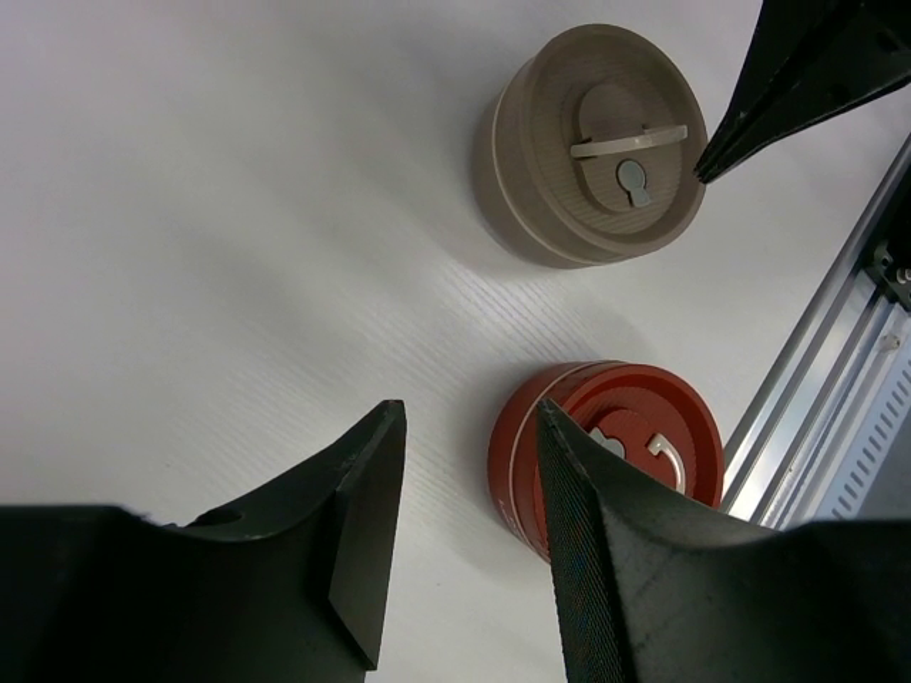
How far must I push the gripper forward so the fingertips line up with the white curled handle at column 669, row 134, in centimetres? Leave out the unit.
16.9
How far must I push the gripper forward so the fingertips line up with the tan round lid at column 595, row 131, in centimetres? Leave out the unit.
17.0
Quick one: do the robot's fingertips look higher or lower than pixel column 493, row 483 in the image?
higher
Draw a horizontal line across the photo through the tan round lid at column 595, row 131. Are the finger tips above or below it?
below
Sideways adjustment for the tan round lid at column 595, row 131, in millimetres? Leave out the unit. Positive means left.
-62
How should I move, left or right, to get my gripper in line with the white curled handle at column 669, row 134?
right
